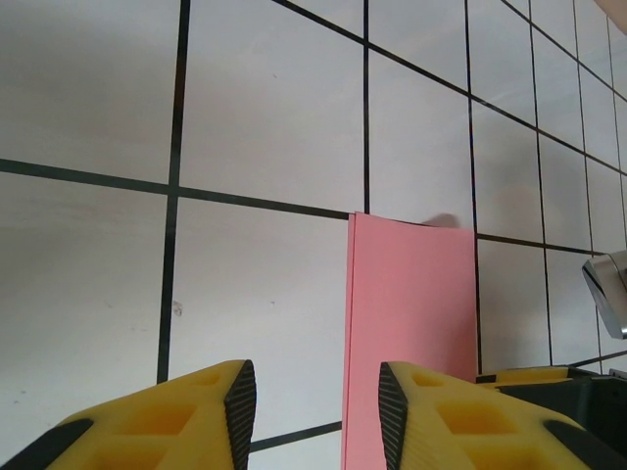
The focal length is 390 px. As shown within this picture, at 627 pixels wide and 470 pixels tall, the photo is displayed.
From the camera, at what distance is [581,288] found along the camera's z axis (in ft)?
1.159

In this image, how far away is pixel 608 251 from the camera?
403 mm

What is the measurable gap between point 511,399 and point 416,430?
0.020 metres

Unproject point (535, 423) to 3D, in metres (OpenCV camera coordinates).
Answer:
(0.037, 0.030, 0.063)

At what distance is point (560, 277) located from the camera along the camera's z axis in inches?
13.04

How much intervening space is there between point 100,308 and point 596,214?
0.448 metres

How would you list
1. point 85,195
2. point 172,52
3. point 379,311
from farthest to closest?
1. point 379,311
2. point 172,52
3. point 85,195

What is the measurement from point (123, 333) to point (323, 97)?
0.139 metres

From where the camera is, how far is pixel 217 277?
153mm

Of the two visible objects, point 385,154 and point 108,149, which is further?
point 385,154

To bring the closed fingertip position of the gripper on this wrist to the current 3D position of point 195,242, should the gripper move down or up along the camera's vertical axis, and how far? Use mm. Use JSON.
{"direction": "up", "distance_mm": 32}

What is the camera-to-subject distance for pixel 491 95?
29.1 cm

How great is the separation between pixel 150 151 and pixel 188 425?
0.109m

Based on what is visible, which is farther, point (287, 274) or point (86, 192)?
point (287, 274)

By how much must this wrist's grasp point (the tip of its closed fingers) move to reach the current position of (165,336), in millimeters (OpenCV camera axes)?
(-55, 2, 46)

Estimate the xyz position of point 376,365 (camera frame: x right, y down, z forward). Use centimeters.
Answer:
(3.3, 6.6, 19.8)

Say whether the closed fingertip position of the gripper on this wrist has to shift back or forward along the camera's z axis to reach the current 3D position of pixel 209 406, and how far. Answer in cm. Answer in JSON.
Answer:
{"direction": "back", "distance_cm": 2.5}

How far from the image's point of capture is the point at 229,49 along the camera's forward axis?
0.166m

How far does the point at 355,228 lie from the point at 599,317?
320 mm

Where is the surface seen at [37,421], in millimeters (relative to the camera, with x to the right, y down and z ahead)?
(-83, 56, 116)

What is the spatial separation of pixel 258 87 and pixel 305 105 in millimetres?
26

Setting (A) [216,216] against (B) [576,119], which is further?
(B) [576,119]

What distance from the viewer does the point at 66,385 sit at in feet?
0.398

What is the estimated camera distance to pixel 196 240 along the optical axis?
15.0 cm

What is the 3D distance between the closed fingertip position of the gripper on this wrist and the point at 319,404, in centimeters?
9.2

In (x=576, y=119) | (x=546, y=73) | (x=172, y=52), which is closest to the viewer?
(x=172, y=52)

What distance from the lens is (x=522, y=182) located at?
0.306 m
